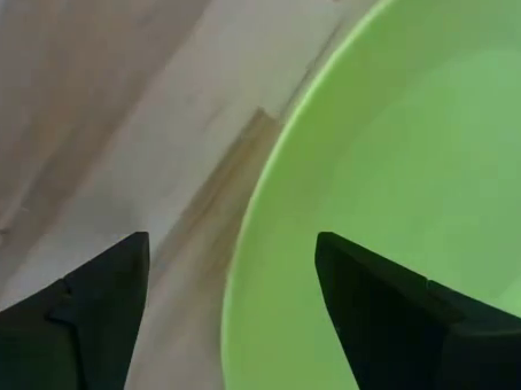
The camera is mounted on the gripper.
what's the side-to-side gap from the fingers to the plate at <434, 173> Right: 75 millimeters.
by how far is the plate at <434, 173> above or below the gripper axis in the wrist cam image Up: 13 millimeters.
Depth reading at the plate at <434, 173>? 138 millimeters.
